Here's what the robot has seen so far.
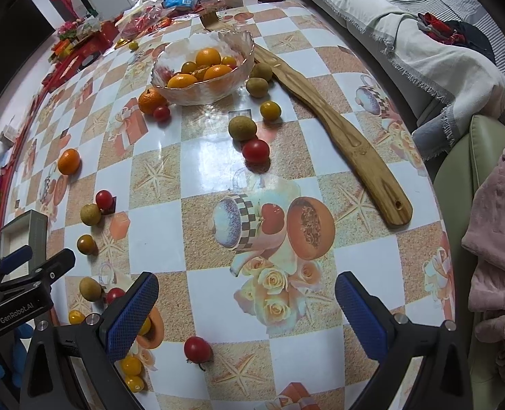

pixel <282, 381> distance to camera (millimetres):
131
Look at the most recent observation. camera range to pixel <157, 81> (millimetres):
200
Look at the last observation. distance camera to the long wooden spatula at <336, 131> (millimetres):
180
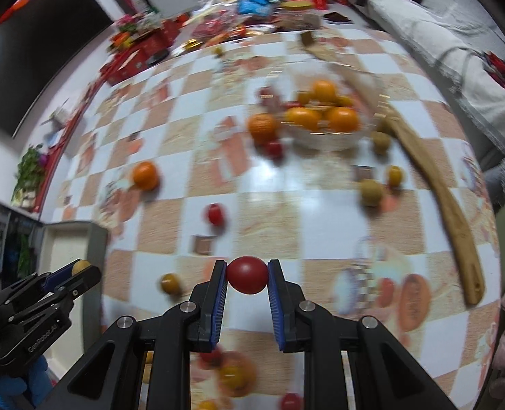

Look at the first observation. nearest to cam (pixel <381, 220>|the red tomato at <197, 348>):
red tomato at <197, 348>
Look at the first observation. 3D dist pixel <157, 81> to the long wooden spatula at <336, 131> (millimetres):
208
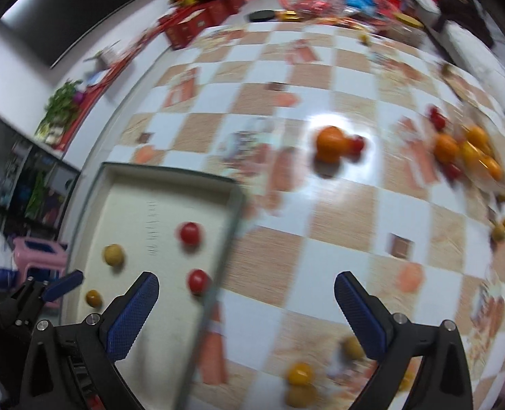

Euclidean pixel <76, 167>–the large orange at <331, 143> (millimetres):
1549
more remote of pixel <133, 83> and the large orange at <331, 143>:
pixel <133, 83>
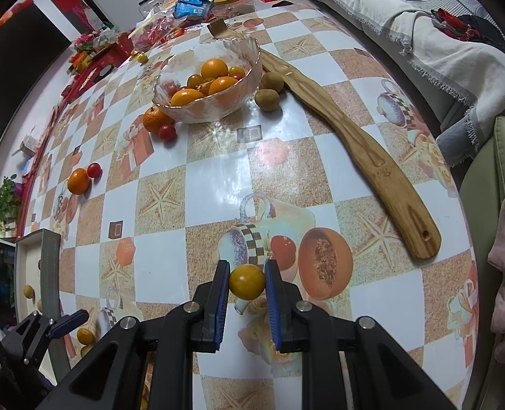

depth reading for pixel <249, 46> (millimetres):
186
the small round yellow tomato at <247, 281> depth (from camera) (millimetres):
103
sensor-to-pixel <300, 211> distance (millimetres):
159
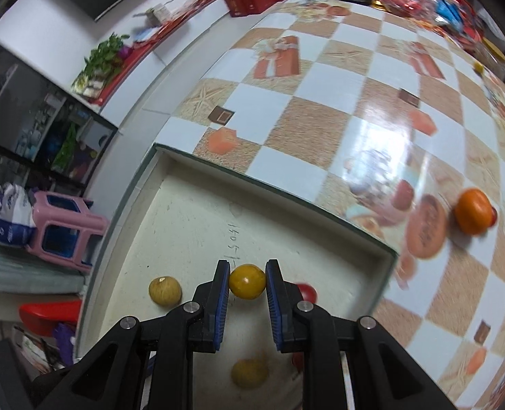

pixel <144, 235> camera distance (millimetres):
185
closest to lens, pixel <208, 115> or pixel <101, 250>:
pixel <101, 250>
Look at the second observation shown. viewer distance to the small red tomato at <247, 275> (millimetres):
109
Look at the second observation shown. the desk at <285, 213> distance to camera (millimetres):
193
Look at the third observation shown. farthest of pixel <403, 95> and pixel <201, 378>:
pixel <403, 95>
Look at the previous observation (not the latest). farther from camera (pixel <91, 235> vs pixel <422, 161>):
pixel <91, 235>
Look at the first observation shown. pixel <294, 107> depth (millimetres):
207
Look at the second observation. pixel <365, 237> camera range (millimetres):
166
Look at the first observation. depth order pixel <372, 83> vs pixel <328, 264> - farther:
pixel <372, 83>
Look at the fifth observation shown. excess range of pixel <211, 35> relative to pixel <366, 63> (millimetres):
1076
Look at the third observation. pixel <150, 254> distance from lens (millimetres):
202
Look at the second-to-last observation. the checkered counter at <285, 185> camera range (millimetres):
169
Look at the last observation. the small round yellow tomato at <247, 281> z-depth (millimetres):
106
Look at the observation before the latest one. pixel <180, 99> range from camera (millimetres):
190
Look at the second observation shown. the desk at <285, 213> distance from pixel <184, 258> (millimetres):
111
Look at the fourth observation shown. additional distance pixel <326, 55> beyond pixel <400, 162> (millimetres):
61
